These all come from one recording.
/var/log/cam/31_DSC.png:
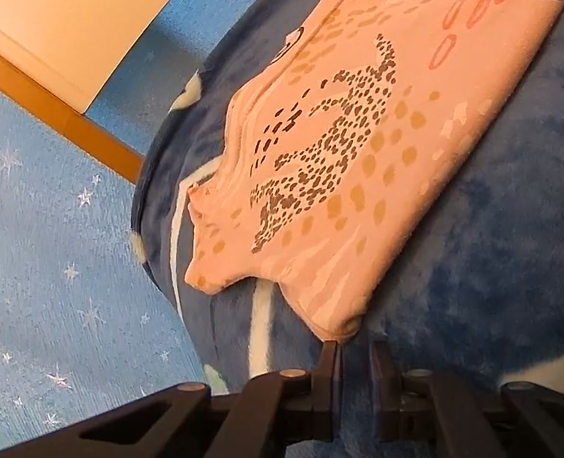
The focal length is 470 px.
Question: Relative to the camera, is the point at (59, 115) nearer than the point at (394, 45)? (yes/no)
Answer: no

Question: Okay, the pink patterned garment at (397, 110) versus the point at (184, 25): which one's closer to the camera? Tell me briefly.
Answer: The pink patterned garment at (397, 110).

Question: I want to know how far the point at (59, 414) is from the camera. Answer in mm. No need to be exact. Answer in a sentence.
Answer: It's roughly 457 millimetres from the lens.

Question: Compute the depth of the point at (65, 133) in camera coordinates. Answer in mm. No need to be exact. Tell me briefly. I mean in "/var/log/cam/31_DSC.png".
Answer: Around 419 millimetres.

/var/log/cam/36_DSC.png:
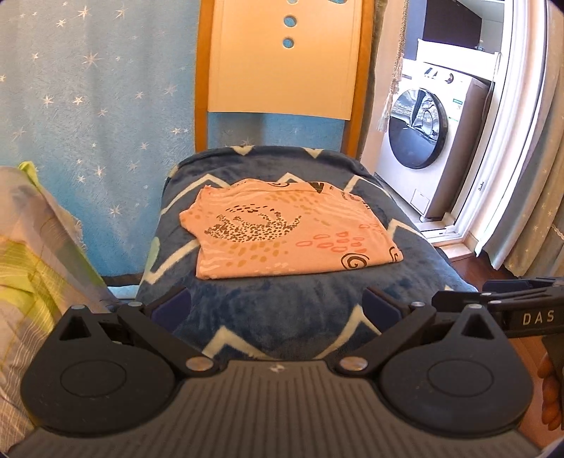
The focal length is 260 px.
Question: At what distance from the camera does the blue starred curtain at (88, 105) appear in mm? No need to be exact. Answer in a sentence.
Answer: The depth is 398 millimetres.

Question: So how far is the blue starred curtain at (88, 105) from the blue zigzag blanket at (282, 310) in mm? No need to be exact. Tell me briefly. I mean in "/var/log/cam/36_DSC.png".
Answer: Around 542 millimetres, point to point.

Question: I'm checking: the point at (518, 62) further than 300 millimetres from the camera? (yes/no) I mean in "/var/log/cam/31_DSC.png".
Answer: no

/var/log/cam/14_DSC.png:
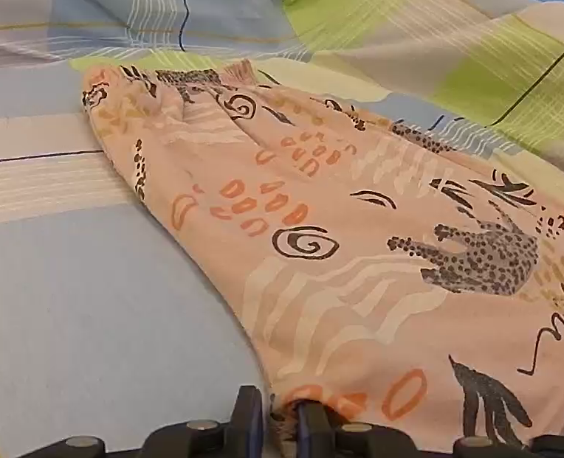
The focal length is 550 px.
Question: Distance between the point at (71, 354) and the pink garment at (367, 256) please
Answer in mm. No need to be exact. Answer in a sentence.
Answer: My estimate is 138 millimetres.

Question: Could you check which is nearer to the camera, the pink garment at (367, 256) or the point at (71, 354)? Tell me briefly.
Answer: Closer: the point at (71, 354)

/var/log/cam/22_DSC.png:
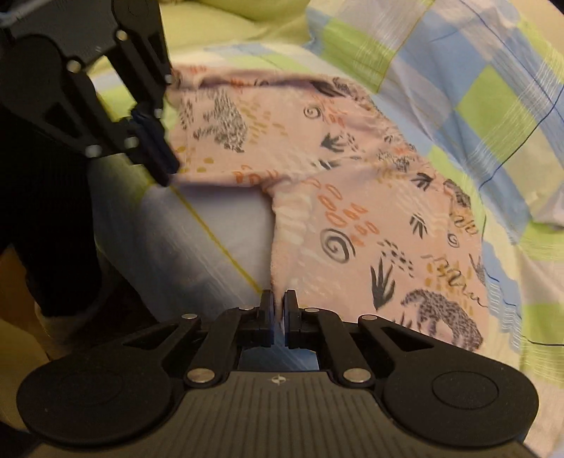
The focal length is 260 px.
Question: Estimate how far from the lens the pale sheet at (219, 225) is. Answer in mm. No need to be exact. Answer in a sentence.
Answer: The camera is 196 millimetres from the pale sheet at (219, 225).

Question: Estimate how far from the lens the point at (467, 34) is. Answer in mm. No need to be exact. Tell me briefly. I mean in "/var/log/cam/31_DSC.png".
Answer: 193 millimetres from the camera.

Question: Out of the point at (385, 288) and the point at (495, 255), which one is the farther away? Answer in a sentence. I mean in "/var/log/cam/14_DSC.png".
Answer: The point at (495, 255) is deeper.

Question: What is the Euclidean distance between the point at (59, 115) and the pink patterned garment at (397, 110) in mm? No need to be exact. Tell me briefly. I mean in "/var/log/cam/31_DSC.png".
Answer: 352 millimetres or so.

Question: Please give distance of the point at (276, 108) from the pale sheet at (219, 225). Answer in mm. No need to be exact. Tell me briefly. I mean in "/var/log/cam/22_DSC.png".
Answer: About 180 millimetres apart.

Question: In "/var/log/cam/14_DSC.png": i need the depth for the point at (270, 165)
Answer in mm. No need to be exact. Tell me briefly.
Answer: Close to 312 millimetres.

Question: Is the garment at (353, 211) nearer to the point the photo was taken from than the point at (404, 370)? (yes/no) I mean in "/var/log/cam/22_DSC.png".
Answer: no

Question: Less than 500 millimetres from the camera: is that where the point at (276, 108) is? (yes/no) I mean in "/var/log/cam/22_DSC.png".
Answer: yes

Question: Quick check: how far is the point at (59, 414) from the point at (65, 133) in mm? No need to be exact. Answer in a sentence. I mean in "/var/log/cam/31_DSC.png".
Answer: My estimate is 304 millimetres.

